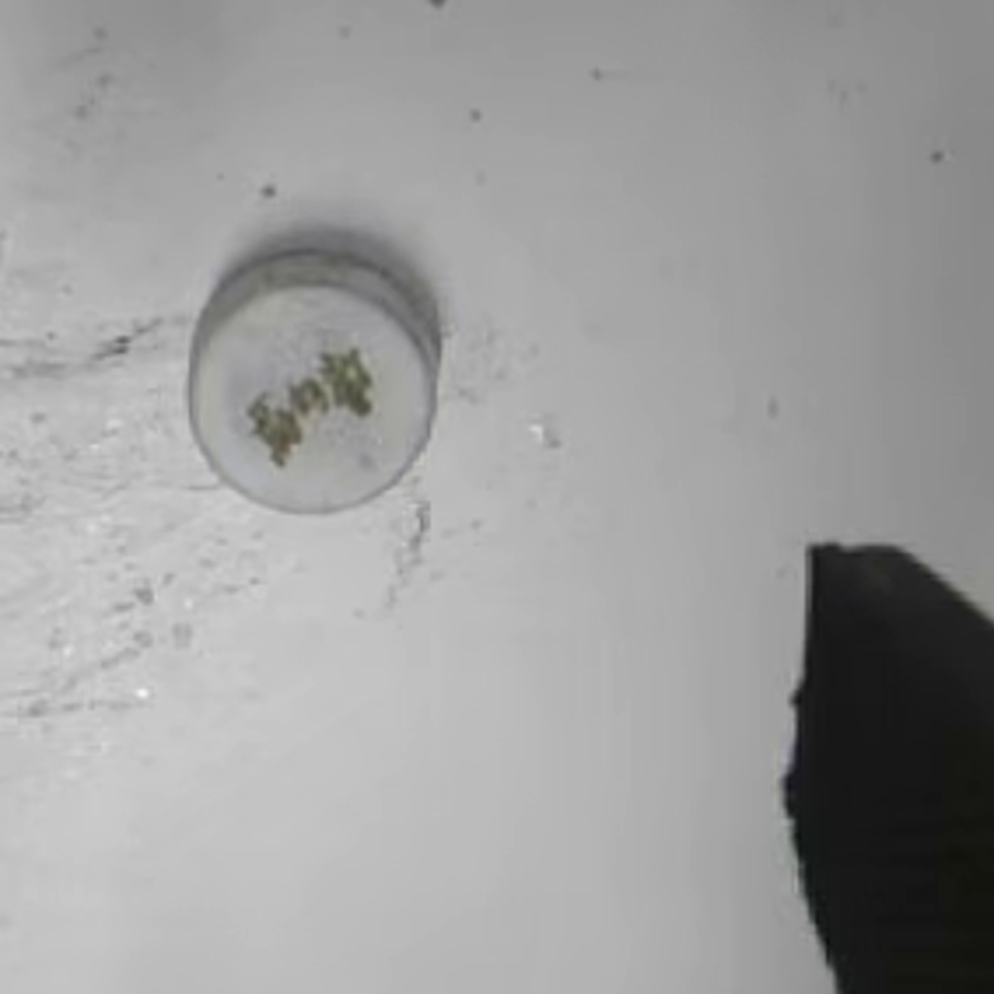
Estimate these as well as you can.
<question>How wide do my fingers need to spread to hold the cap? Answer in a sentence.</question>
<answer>That'd be about 2.8 cm.</answer>
